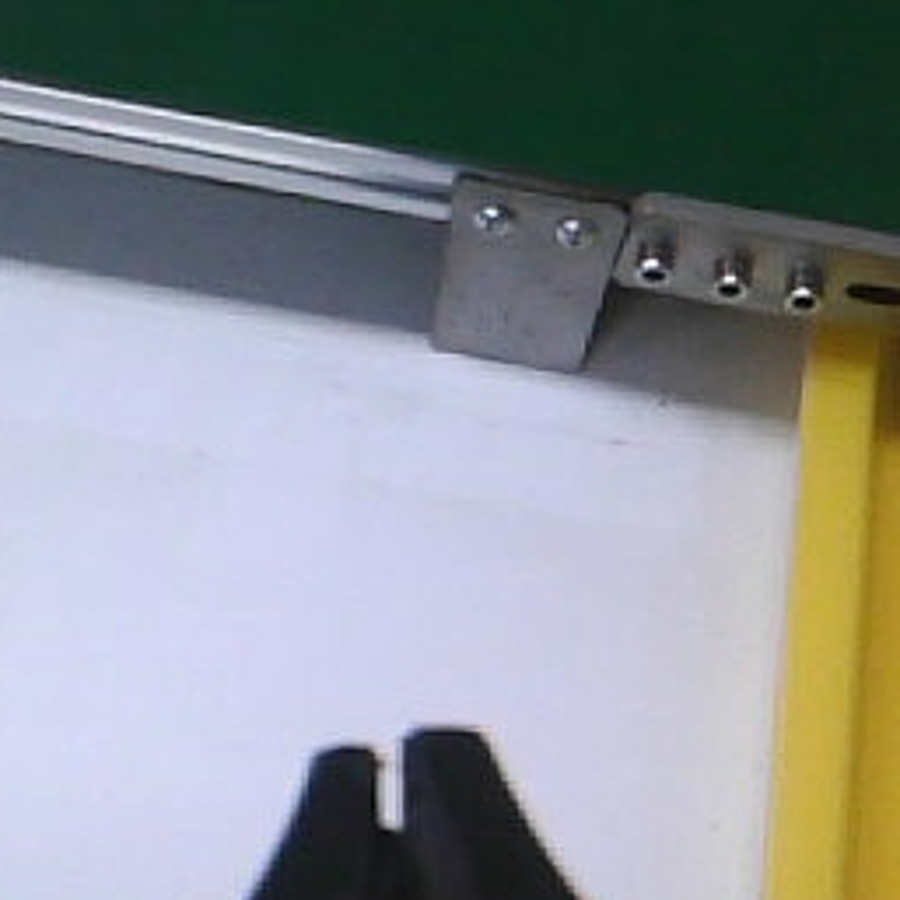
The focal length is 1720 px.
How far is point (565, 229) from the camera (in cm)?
32.5
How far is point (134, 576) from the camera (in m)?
0.356
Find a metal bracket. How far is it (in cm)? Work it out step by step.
Position in the image: (530, 253)
Endpoints: (444, 262), (603, 289)
Span in pixels = √((603 − 444)² + (289 − 262)²) = 161 px
True span ≈ 3.2 cm
Depth = focal length × true span / span in pixels = 1720 × 3.2 / 161 = 34.2 cm
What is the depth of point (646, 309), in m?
0.387
